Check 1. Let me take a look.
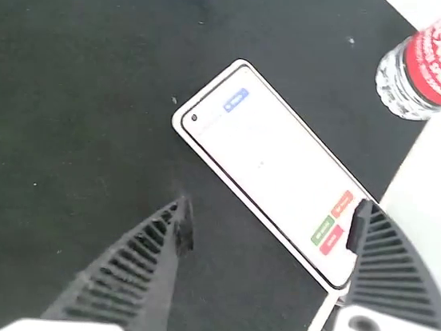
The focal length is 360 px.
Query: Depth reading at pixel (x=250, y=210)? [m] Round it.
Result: Approximately 0.24 metres.
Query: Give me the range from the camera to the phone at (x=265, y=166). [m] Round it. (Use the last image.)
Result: Approximately 0.24 metres.
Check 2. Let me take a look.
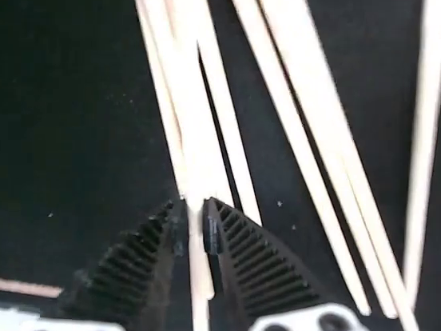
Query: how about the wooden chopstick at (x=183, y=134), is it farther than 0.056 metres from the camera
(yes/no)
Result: Yes.
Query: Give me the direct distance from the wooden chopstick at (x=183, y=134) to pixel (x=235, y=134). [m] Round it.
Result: Approximately 0.02 metres.
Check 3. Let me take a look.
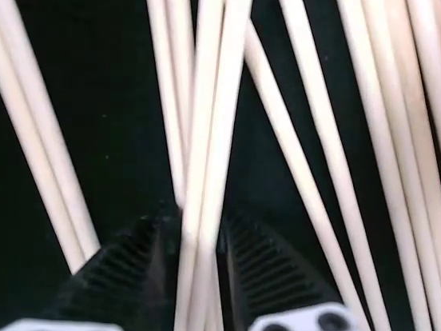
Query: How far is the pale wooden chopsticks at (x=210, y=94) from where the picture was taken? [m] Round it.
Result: Approximately 0.10 metres.
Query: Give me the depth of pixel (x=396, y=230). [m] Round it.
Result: Approximately 0.13 metres.
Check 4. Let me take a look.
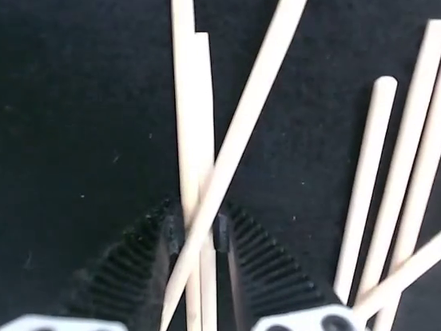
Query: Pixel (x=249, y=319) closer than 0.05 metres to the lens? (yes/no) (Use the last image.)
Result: No.
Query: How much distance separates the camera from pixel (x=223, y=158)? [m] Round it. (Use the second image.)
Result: Approximately 0.13 metres.
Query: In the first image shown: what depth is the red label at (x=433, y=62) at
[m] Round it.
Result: Approximately 0.24 metres.
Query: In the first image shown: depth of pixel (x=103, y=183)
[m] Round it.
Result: Approximately 0.21 metres.
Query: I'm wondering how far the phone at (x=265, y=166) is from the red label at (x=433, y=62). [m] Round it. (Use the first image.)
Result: Approximately 0.13 metres.
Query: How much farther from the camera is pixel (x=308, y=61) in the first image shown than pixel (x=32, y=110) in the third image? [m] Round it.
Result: 0.17 metres.
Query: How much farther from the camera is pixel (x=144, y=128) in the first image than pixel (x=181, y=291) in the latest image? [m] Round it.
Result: 0.10 metres.
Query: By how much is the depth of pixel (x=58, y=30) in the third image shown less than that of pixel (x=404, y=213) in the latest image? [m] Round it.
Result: 0.02 metres.
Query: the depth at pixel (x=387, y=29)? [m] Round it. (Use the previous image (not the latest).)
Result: Approximately 0.10 metres.
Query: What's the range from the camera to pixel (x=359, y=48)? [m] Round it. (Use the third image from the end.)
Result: Approximately 0.11 metres.
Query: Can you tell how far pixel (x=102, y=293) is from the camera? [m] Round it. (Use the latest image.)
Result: Approximately 0.09 metres.
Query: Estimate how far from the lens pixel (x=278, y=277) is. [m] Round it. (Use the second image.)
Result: Approximately 0.09 metres.
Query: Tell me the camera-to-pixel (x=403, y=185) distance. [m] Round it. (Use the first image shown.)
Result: Approximately 0.28 metres.
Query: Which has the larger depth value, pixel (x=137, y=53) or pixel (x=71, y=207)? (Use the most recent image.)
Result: Pixel (x=71, y=207).
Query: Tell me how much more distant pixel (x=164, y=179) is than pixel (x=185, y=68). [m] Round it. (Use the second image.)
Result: Approximately 0.02 metres.
